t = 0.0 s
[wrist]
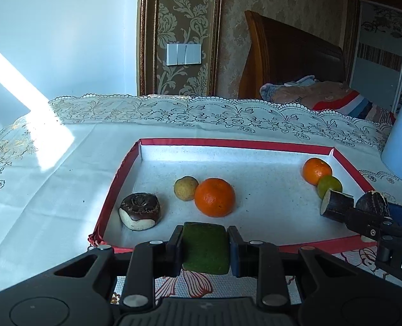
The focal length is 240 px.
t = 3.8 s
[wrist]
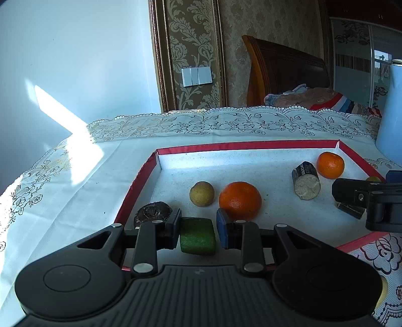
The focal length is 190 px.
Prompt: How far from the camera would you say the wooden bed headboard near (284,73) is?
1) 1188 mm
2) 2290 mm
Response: 1

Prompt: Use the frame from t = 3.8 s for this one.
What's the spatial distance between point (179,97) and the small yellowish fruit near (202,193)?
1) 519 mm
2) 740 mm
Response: 2

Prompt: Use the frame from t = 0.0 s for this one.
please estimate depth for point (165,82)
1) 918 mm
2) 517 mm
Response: 1

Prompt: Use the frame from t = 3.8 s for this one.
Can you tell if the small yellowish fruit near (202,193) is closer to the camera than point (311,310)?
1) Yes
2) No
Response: 2

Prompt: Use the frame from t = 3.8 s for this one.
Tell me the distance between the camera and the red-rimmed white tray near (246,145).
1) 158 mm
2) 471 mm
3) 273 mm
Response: 3

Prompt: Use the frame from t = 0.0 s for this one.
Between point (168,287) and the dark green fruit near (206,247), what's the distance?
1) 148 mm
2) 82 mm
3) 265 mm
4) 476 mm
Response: 2

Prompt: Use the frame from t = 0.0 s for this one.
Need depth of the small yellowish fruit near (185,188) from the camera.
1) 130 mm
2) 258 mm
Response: 2

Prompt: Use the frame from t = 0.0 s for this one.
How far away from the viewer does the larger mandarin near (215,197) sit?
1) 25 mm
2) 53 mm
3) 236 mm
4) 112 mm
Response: 3

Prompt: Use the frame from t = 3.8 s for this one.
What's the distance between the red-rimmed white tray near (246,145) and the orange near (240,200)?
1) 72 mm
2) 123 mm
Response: 2

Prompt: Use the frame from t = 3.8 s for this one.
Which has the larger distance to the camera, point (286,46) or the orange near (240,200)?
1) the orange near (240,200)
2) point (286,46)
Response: 2

